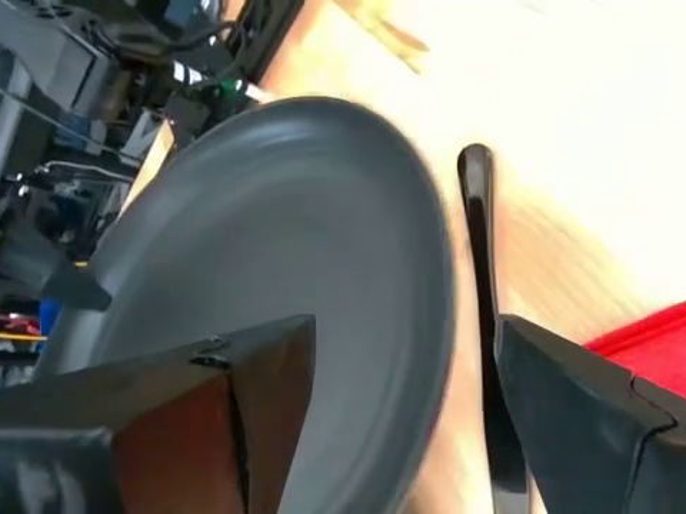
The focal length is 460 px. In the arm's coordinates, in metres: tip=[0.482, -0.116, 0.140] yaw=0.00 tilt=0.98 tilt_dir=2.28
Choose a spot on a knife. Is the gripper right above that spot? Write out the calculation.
Knife: pixel (476, 214)
Going straight down, the gripper lands at: (601, 377)
Error right in the image ≈ -0.048 m
Error up in the image ≈ 0.091 m
Image right, in the arm's axes = (cos(yaw), sin(yaw)) = (cos(0.00), sin(0.00)) = (1.000, 0.000)
Image up, in the arm's axes = (-sin(yaw), cos(yaw)) = (0.000, 1.000)
Move = error right × image right + error up × image up = -0.048 × (1.000, 0.000) + 0.091 × (0.000, 1.000) = (-0.048, 0.091) m
New position = tip + move = (0.482, -0.116) + (-0.048, 0.091) = (0.434, -0.025) m
Length of the move = √((-0.048)² + 0.091²) = 0.103 m
Lined up (within 0.02 m)? 0.103 ≥ 0.02, so no
